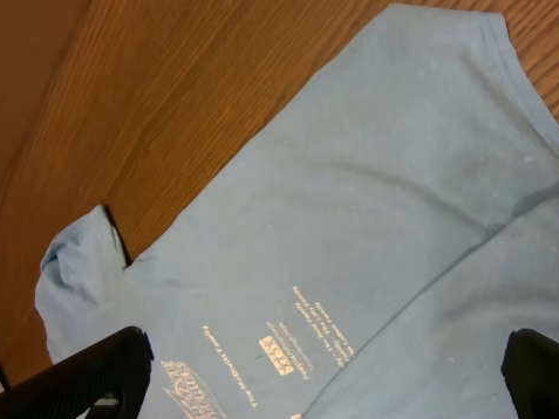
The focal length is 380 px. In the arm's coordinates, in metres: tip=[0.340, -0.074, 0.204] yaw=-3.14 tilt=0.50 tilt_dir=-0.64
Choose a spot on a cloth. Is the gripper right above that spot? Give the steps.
Cloth: pixel (409, 227)
Spot straight below the gripper: (439, 221)
Error right in the image ~ -0.023 m
Error up in the image ~ -0.007 m
Image right, in the arm's axes = (cos(yaw), sin(yaw)) = (cos(-3.14), sin(-3.14)) = (-1.000, -0.002)
Image up, in the arm's axes = (-sin(yaw), cos(yaw)) = (0.002, -1.000)
Move = error right * image right + error up * image up = -0.023 * (-1.000, -0.002) + (-0.007) * (0.002, -1.000) = (0.023, 0.007) m
Target = tip + move = (0.340, -0.074) + (0.023, 0.007) = (0.363, -0.067) m
Length of the move = sqrt(0.023**2 + 0.007**2) = 0.024 m
Lined up (within 0.02 m)? 0.024 >= 0.02, so no
